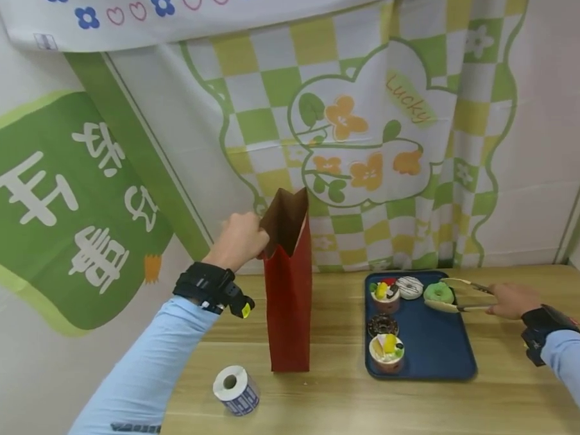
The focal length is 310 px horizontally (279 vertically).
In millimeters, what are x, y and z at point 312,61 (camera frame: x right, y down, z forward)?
(39, -297, 533)

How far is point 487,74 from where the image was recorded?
50.0 cm

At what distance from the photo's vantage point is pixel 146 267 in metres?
0.745

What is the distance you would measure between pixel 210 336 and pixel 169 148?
0.516 metres

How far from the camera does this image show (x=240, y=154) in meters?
0.661

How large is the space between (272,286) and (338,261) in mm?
387

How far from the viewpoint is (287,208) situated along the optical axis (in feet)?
2.172

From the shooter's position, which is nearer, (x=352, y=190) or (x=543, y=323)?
(x=543, y=323)

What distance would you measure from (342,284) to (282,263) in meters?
0.445

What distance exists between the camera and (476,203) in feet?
2.166

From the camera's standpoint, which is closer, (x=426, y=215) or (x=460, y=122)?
(x=460, y=122)

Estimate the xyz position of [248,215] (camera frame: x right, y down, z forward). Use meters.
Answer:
(-0.062, -0.003, 0.488)

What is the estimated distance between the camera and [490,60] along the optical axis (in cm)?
48.5

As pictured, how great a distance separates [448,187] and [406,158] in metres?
0.166

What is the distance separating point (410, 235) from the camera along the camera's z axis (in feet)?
2.530

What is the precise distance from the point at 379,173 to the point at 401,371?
0.453 m

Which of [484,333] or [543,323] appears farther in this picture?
[484,333]

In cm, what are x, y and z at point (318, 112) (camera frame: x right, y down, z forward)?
(5.5, -21.9, 58.4)

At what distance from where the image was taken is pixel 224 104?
24.07 inches

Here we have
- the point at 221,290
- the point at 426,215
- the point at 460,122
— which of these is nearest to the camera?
the point at 221,290

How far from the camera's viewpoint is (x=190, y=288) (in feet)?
1.332

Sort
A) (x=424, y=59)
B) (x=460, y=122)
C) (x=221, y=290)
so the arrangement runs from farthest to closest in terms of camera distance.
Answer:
(x=460, y=122)
(x=424, y=59)
(x=221, y=290)

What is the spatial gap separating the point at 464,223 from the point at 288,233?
0.421 meters
